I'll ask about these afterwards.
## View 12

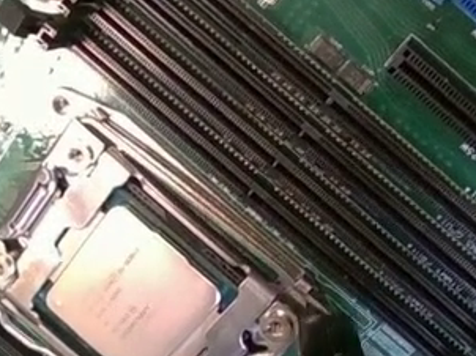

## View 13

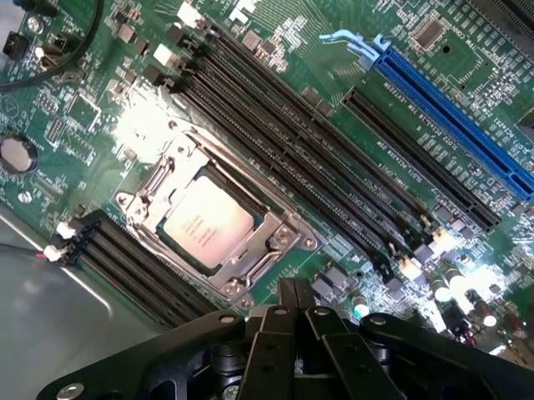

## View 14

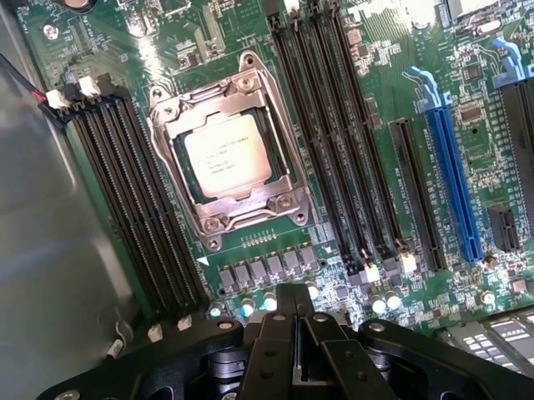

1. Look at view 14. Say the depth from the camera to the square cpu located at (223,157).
About 0.186 metres from the camera.
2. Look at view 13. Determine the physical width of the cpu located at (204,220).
The cpu located at (204,220): about 0.038 metres.
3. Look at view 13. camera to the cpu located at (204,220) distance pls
I'd estimate 0.176 metres.
